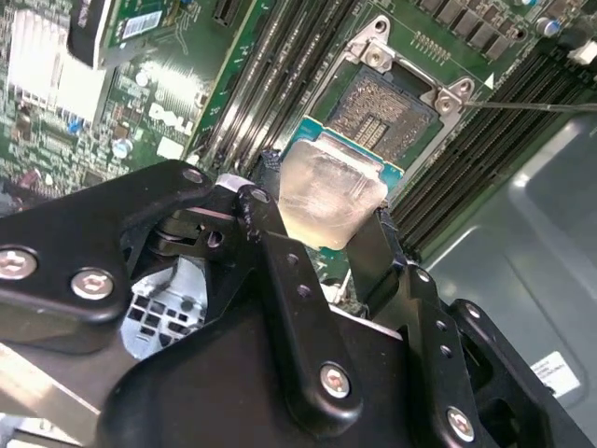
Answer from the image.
**Question:** camera to the spot at (369, 414) distance pls
Report lengths in cm.
**Answer:** about 6.7 centimetres

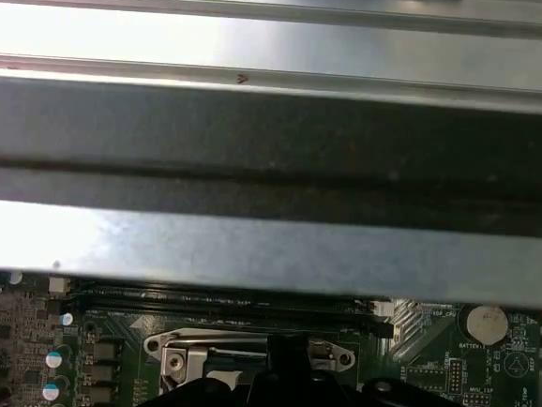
**Question:** camera to the spot at (326, 61) distance pls
Report lengths in cm.
**Answer:** about 21.6 centimetres

